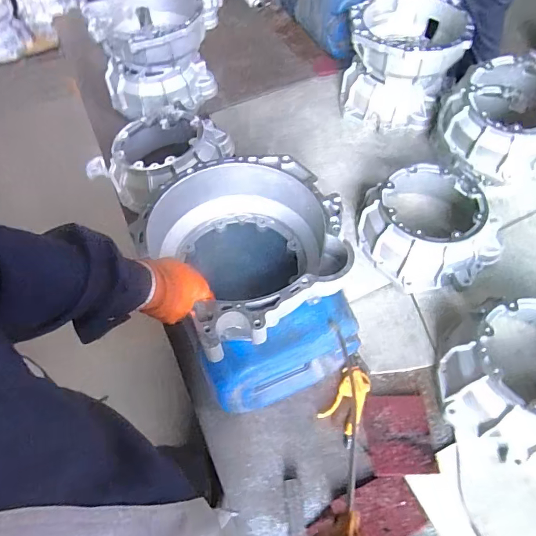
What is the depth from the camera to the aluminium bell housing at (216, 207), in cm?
74.0
